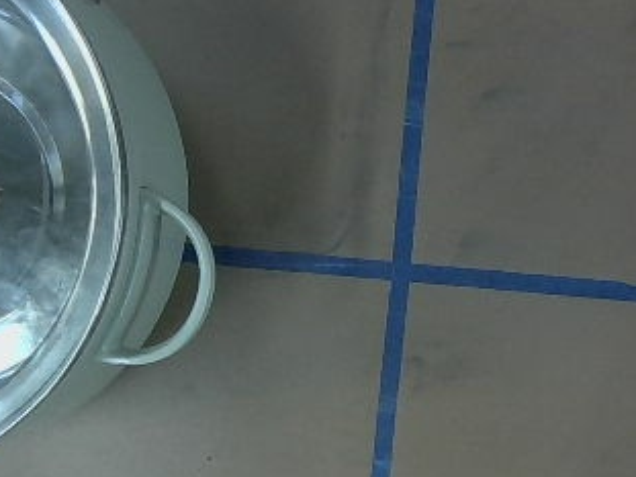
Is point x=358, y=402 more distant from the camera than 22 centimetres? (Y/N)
Y
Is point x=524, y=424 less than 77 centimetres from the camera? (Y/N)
Y
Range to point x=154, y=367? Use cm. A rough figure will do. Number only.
50
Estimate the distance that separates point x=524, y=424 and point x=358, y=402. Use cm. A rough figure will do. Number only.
9
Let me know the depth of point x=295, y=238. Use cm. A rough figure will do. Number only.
50
